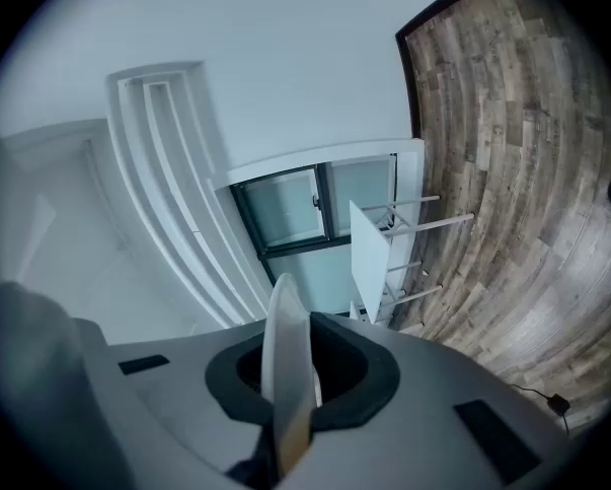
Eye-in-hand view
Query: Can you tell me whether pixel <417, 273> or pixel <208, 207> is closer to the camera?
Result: pixel <208, 207>
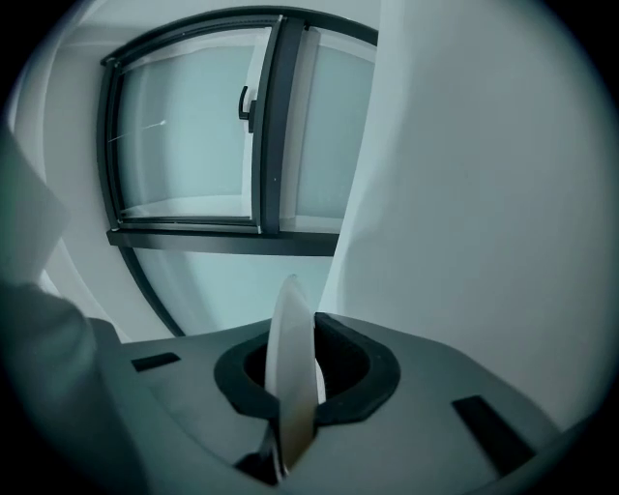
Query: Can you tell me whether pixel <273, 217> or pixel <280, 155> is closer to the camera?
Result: pixel <280, 155>
